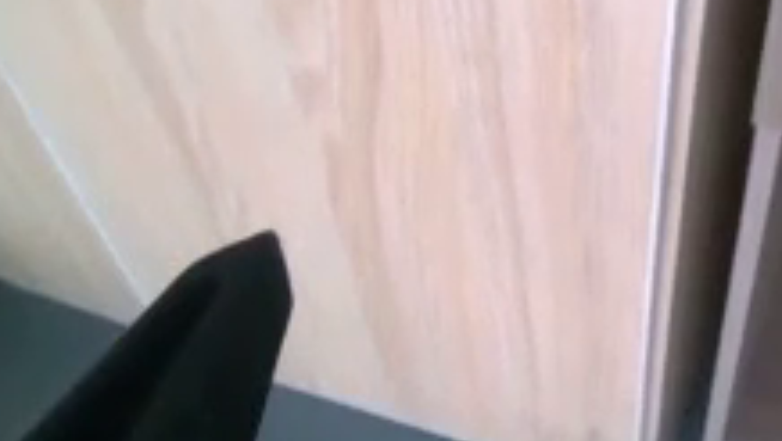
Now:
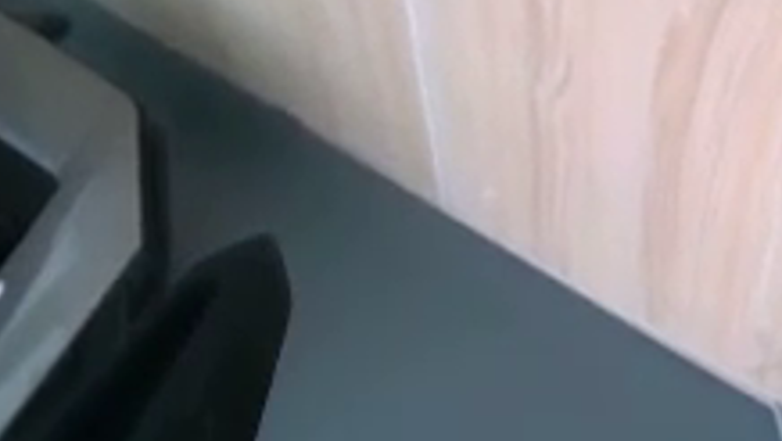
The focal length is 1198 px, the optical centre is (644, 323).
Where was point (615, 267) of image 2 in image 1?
[360, 376]
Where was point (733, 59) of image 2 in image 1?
[400, 168]
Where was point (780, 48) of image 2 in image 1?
[442, 152]
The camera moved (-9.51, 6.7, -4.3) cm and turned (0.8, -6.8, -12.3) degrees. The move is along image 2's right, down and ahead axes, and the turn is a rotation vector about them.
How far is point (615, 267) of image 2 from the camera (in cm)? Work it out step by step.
Match in image 1: (360, 376)
Lens distortion: small
Without the rotation = (360, 376) rotated by (-0.8, 6.8, 12.3) degrees = (499, 346)
Parallax in x = 499 − 615 = -116 px
Pixels from centre = 499 − 644 = -145 px
Depth = (focal length × move right − pixels from centre × move ahead) ÷ parallax = (1198 × (-9.51) − (-145) × (-4.3)) ÷ (-116) = (-11392.98 − 623.5) ÷ (-116) = -12016.48 ÷ (-116) = 103.6 cm
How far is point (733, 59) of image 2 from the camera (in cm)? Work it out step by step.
Match in image 1: (400, 168)
Lens distortion: small
Without the rotation = (400, 168) rotated by (-0.8, 6.8, 12.3) degrees = (580, 155)
Parallax in x = 580 − 733 = -153 px
Pixels from centre = 580 − 644 = -64 px
Depth = (focal length × move right − pixels from centre × move ahead) ÷ parallax = (1198 × (-9.51) − (-64) × (-4.3)) ÷ (-153) = (-11392.98 − 275.2) ÷ (-153) = -11668.18 ÷ (-153) = 76.3 cm
